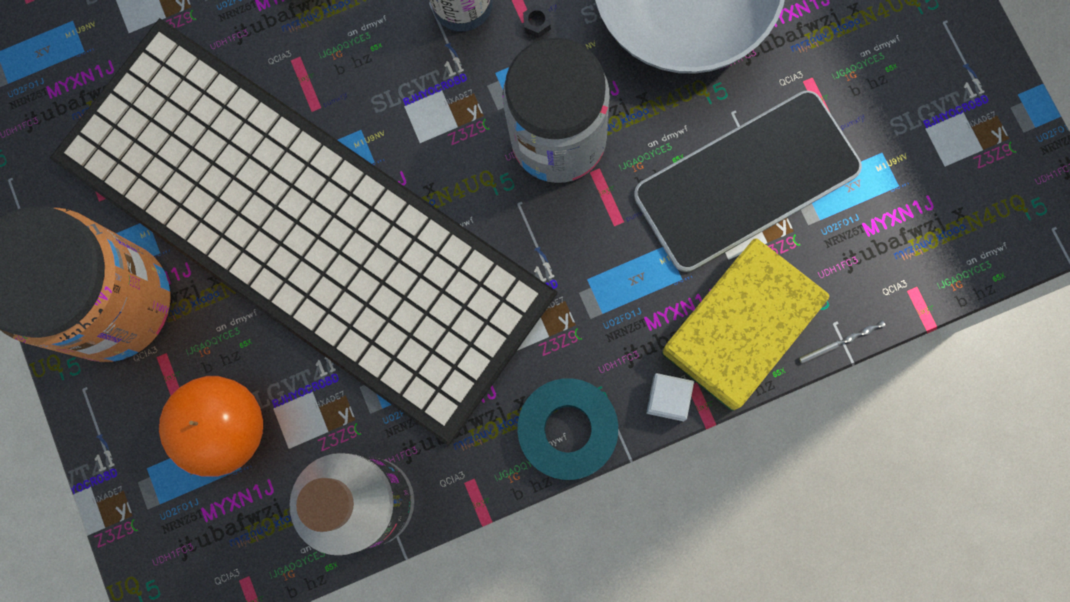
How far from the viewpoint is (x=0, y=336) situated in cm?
152.6

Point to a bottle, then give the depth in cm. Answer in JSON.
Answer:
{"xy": [350, 503], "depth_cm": 63.6}

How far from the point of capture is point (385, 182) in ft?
2.620

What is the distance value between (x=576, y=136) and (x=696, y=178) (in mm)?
120

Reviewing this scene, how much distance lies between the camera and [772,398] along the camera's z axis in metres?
0.776

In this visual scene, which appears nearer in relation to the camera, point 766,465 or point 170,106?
point 170,106

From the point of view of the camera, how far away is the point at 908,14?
81.7cm

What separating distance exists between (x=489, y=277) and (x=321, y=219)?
0.126 m

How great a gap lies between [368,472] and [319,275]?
0.175m

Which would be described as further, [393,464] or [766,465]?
[766,465]

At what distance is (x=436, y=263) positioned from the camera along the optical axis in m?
0.784

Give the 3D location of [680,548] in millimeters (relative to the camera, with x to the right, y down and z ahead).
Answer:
(187, 317, 1442)

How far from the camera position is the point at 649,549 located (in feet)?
4.736

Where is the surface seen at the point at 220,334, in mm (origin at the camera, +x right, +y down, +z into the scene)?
(-223, 24, 800)

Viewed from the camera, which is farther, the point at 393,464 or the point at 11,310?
the point at 393,464

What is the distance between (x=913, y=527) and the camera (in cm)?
143.4

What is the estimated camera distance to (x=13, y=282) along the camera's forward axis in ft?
2.253

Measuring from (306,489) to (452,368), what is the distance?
16.8cm

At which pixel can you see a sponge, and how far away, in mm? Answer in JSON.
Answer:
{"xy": [745, 325], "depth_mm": 752}
